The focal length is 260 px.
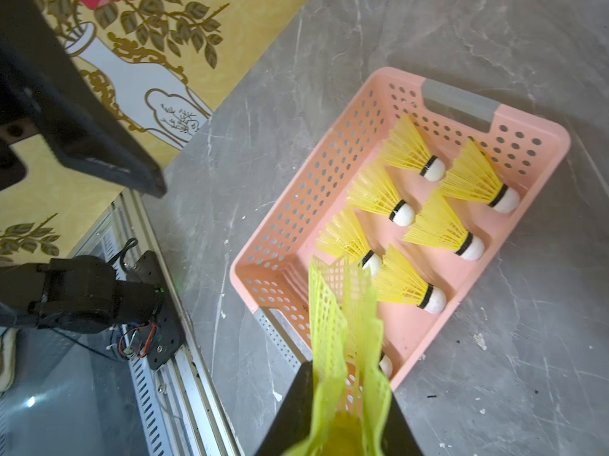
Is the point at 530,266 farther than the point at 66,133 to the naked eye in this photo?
Yes

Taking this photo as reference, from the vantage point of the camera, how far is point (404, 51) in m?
0.394

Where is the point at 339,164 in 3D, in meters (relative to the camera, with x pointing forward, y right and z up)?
(0.342, 0.049, 0.079)

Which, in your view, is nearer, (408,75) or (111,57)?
(408,75)

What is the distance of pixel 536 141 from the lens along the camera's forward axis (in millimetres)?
201

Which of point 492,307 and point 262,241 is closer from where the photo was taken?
point 492,307

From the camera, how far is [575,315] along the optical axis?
0.207 metres

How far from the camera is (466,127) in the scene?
0.249m

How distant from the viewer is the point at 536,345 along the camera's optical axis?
0.709ft

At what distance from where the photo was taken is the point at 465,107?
0.235 m

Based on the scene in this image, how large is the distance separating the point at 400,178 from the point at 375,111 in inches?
3.46

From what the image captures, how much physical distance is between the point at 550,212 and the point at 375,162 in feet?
0.629

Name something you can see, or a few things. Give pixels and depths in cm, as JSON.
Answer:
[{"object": "pink storage box", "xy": [534, 134], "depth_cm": 19.9}]

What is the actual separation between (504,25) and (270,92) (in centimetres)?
39.4

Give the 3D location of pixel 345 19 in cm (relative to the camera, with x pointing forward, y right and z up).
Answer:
(48.1, 8.0, 36.6)

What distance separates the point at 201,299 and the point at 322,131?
327mm

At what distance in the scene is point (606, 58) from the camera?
0.831 feet

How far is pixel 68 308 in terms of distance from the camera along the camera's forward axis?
35.9 cm
